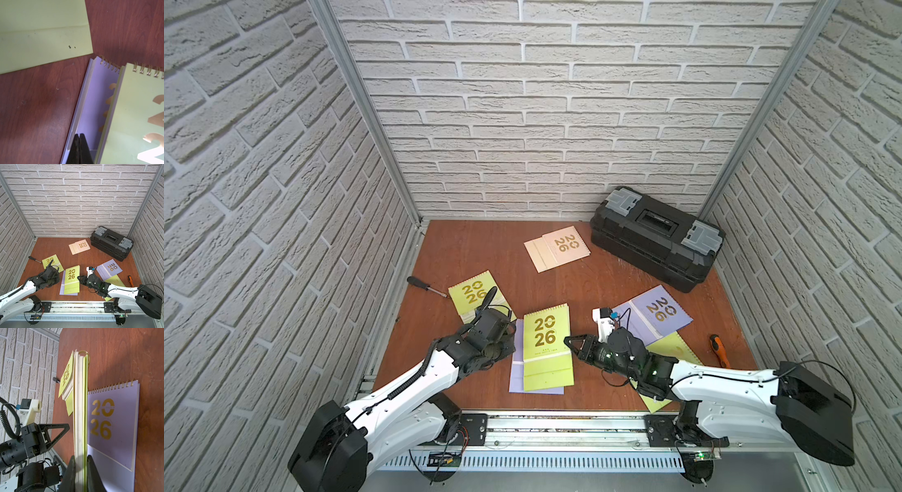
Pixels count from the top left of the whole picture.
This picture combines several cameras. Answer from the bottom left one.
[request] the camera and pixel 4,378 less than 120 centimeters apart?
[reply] Yes.
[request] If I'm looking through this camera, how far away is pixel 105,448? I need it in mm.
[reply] 192 millimeters.
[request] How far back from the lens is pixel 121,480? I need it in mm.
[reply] 161 millimeters.
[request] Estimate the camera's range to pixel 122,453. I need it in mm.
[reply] 161 millimeters.
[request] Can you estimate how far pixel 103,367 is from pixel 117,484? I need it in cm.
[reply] 24 centimeters.
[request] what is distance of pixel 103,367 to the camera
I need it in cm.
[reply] 23 centimeters.
